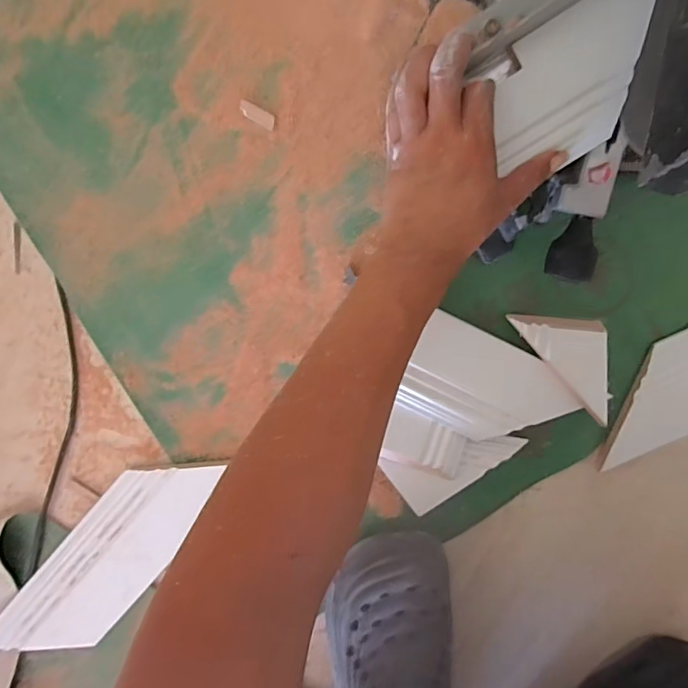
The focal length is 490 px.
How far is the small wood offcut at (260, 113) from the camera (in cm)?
46.6
